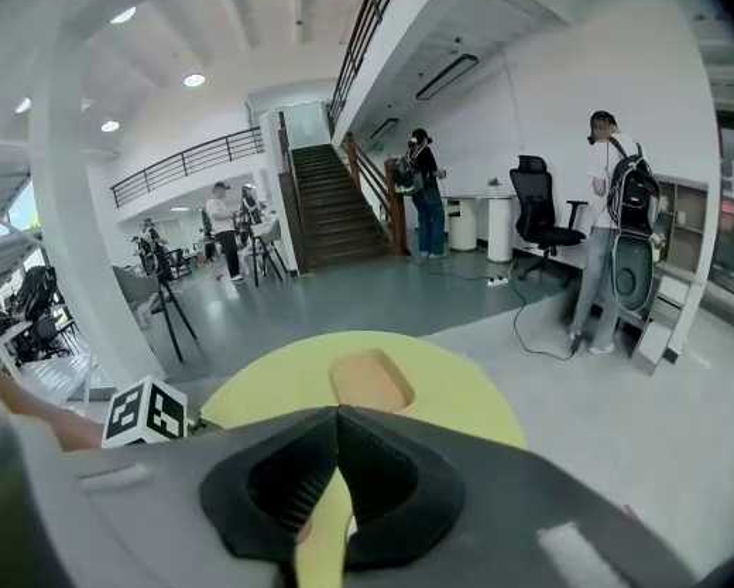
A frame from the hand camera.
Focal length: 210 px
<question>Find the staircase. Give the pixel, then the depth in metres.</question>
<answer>(329, 208), 3.58 m</answer>
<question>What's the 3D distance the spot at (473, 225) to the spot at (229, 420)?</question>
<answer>3.20 m</answer>
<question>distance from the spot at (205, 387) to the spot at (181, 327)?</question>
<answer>1.22 m</answer>
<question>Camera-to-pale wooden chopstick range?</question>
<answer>No pale wooden chopstick in view, so I can't say.</answer>
